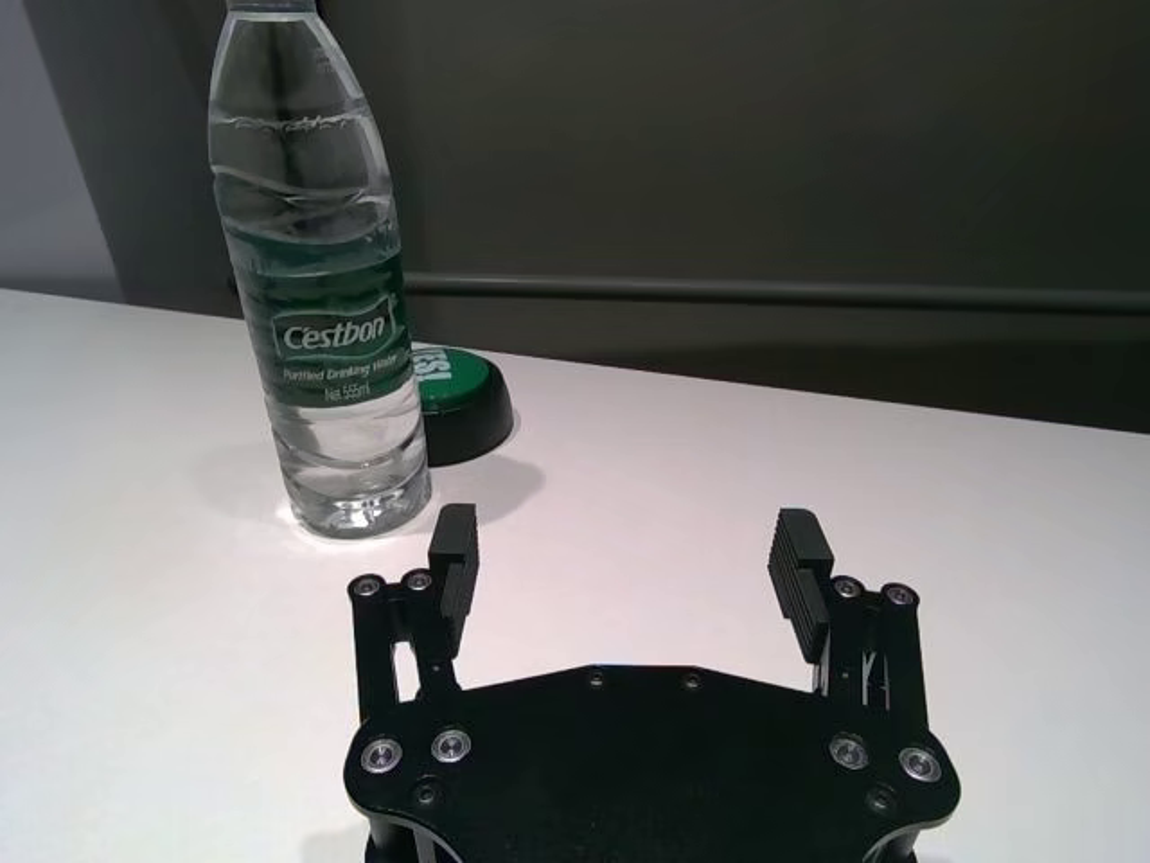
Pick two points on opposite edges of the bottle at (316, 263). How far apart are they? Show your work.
Actual size ~ 6.0 cm
Edges: (238, 283), (399, 244)
Size in pixels = sqrt((399 - 238)**2 + (283 - 244)**2) = 166 px
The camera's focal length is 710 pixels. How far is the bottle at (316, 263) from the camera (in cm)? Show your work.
Distance from the camera = focal length * actual size / size in pixels = 710 * 6.0 / 166 = 25.7 cm
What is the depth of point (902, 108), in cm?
75.2
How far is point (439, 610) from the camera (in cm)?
14.0
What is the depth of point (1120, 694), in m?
0.238
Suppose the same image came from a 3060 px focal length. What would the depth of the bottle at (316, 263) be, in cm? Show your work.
Distance from the camera = focal length * actual size / size in pixels = 3060 * 6.0 / 166 = 110.6 cm
